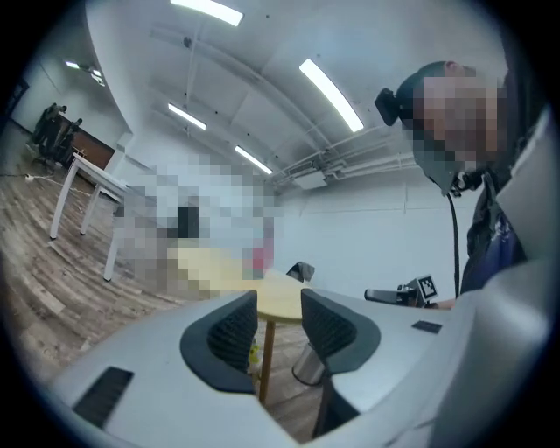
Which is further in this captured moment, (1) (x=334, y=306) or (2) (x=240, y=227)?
(2) (x=240, y=227)

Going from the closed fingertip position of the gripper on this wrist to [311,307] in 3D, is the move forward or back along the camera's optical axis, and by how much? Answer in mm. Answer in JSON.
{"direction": "back", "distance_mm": 28}

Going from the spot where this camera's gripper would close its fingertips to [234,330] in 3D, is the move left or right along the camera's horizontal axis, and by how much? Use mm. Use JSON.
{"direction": "left", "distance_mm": 34}

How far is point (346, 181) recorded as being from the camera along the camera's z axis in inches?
136.33

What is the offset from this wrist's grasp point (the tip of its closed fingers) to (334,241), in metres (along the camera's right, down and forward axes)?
(1.327, 0.413, 2.936)

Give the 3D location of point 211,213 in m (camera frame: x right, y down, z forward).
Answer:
(-2.535, -0.295, 4.602)

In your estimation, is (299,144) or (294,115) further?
(299,144)

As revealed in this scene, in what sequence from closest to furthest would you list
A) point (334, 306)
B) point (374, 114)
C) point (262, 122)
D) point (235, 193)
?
1. point (334, 306)
2. point (374, 114)
3. point (262, 122)
4. point (235, 193)

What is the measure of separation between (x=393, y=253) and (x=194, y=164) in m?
6.297

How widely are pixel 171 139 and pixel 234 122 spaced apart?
2.583 metres

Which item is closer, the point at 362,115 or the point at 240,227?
the point at 362,115

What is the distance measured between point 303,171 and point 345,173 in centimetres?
120.8

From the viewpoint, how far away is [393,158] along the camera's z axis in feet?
6.447

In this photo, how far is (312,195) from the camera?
14.315 ft

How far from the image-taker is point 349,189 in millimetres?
3261

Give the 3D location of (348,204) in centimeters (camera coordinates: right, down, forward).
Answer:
(175.3, -44.6, 311.7)

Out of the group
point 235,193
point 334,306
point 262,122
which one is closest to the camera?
point 334,306

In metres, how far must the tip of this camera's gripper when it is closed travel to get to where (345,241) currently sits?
3.120

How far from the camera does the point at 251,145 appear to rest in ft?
13.179

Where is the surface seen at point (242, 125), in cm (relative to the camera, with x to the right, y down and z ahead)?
(-111.5, -293.8, 343.5)

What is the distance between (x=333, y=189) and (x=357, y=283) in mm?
2643

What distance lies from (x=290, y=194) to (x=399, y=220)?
3995mm

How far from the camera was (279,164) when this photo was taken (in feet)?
15.424

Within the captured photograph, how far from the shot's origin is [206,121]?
3.238m

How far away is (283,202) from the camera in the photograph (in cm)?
552.5

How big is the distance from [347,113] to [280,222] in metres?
4.099

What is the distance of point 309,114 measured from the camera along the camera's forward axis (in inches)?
99.68
